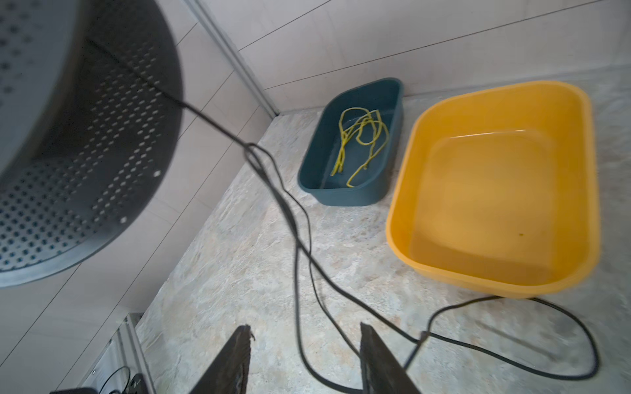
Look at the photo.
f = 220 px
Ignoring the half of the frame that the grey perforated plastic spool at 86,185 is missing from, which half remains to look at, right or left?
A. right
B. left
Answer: B. left
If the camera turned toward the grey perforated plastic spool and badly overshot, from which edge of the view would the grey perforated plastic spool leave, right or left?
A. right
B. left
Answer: A. right
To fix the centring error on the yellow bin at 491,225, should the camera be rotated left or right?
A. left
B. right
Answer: B. right
